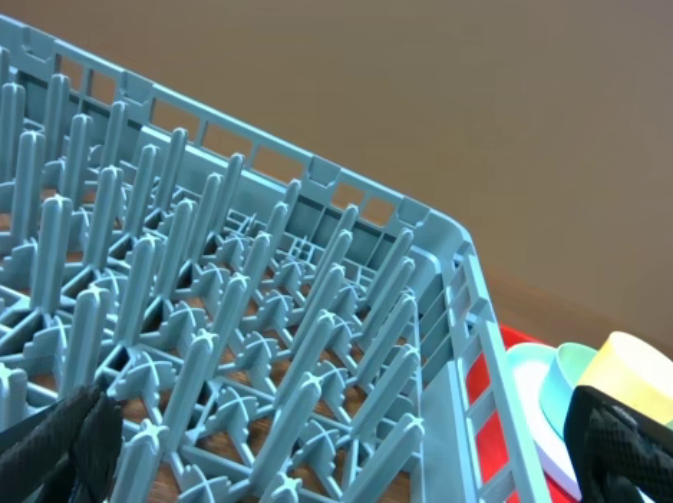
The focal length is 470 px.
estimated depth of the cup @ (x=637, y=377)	14 in
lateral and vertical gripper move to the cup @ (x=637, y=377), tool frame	right: 9 in and down: 7 in
